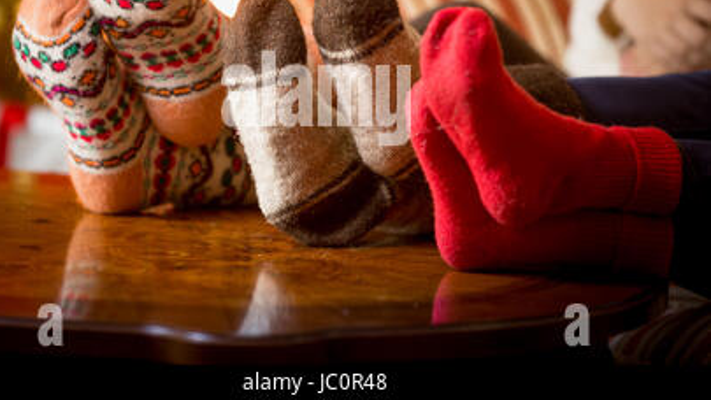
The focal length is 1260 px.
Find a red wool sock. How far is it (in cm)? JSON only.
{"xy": [536, 135], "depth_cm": 106.5}
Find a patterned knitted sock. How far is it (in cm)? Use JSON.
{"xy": [373, 58], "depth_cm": 114.0}
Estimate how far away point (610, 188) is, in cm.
109.6
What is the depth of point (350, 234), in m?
1.200
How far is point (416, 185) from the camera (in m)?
1.218
